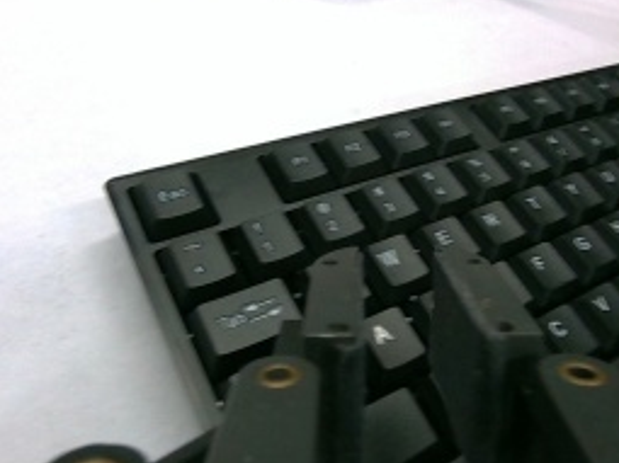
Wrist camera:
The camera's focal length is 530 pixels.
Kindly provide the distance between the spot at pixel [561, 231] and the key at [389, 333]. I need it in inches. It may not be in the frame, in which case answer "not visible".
3.1 in.
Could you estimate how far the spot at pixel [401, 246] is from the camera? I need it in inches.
5.7 in.
